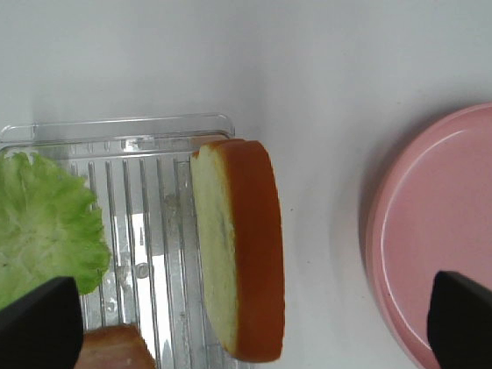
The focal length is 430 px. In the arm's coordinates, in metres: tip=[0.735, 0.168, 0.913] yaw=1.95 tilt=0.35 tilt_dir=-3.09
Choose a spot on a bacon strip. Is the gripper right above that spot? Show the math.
Bacon strip: pixel (115, 365)
Going straight down, the gripper lands at: (238, 270)
Offset right in the picture ≈ -0.067 m
Offset up in the picture ≈ -0.091 m
Picture right, in the arm's axes = (cos(yaw), sin(yaw)) = (cos(1.95), sin(1.95)) = (-0.370, 0.929)
Picture up, in the arm's axes = (-sin(yaw), cos(yaw)) = (-0.929, -0.370)
Move = offset right × picture right + offset up × picture up = -0.067 × (-0.370, 0.929) + (-0.091) × (-0.929, -0.370) = (0.109, -0.029) m
Goal = tip + move = (0.735, 0.168) + (0.109, -0.029) = (0.844, 0.139) m
Length of the move = √(0.109² + (-0.029)²) = 0.113 m
Lined up (within 0.02 m)? 0.113 ≥ 0.02, so no
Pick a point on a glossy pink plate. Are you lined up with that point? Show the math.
Glossy pink plate: pixel (454, 208)
Going straight down, the gripper lands at: (238, 270)
Offset right in the picture ≈ 0.172 m
Offset up in the picture ≈ 0.015 m
Picture right, in the arm's axes = (cos(yaw), sin(yaw)) = (cos(1.95), sin(1.95)) = (-0.370, 0.929)
Picture up, in the arm's axes = (-sin(yaw), cos(yaw)) = (-0.929, -0.370)
Move = offset right × picture right + offset up × picture up = 0.172 × (-0.370, 0.929) + 0.015 × (-0.929, -0.370) = (-0.078, 0.154) m
Goal = tip + move = (0.735, 0.168) + (-0.078, 0.154) = (0.657, 0.322) m
Length of the move = √((-0.078)² + 0.154²) = 0.173 m
Lined up (within 0.02 m)? 0.173 ≥ 0.02, so no
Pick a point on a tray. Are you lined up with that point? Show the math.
Tray: pixel (132, 161)
Going straight down, the gripper lands at: (238, 270)
Offset right in the picture ≈ -0.059 m
Offset up in the picture ≈ 0.045 m
Picture right, in the arm's axes = (cos(yaw), sin(yaw)) = (cos(1.95), sin(1.95)) = (-0.370, 0.929)
Picture up, in the arm's axes = (-sin(yaw), cos(yaw)) = (-0.929, -0.370)
Move = offset right × picture right + offset up × picture up = -0.059 × (-0.370, 0.929) + 0.045 × (-0.929, -0.370) = (-0.020, -0.071) m
Goal = tip + move = (0.735, 0.168) + (-0.020, -0.071) = (0.715, 0.097) m
Length of the move = √((-0.020)² + (-0.071)²) = 0.074 m
Lined up (within 0.02 m)? 0.074 ≥ 0.02, so no
